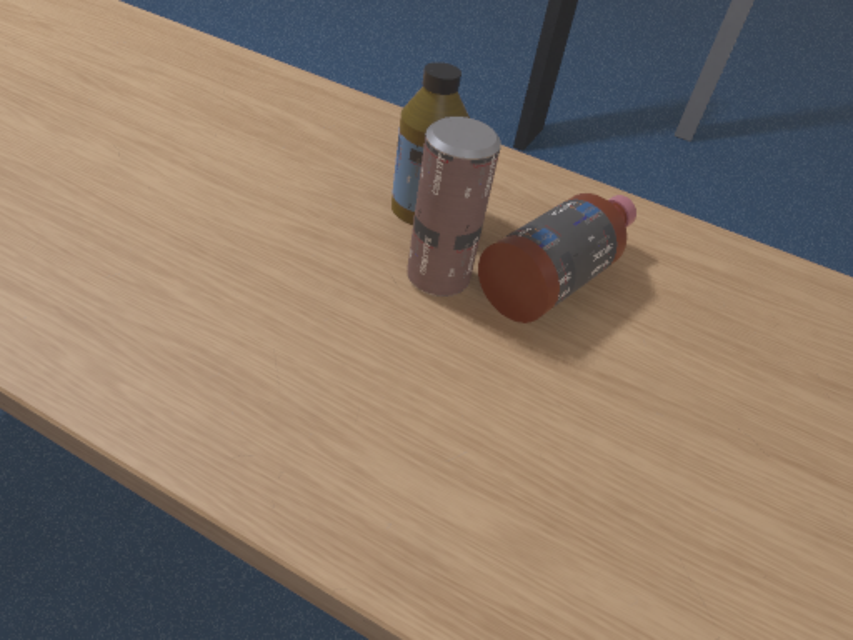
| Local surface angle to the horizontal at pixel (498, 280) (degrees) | 90° |
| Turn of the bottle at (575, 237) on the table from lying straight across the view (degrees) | 46° |
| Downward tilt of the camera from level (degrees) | 44° |
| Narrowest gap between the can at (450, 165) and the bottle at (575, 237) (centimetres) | 0.4 cm |
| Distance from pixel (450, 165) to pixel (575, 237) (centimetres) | 12.2 cm |
